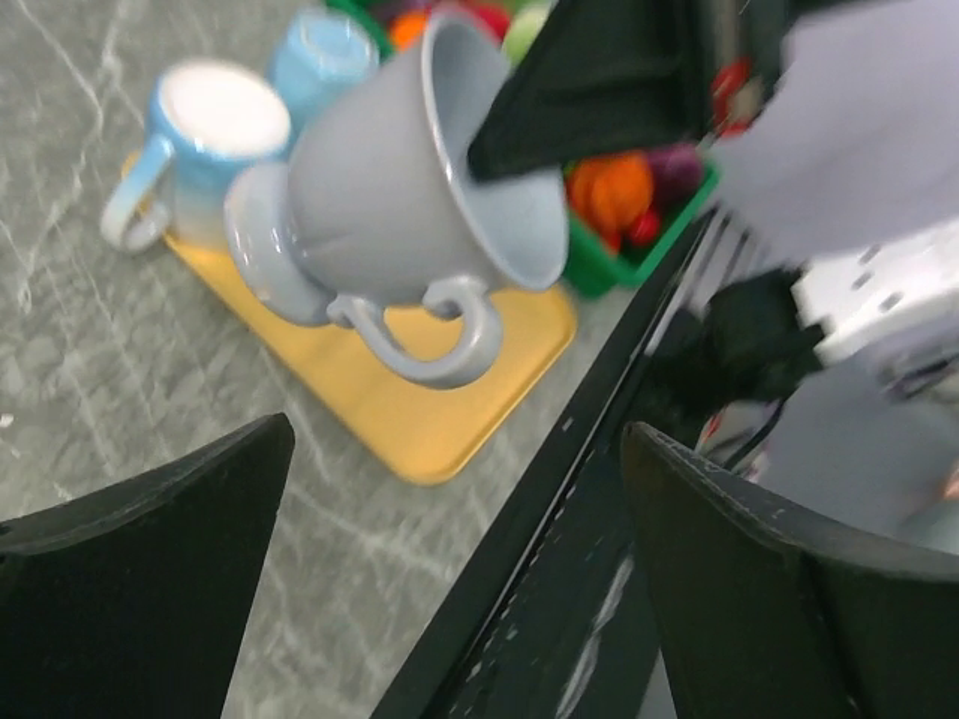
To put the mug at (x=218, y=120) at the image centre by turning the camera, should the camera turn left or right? left
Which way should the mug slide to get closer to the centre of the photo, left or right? right
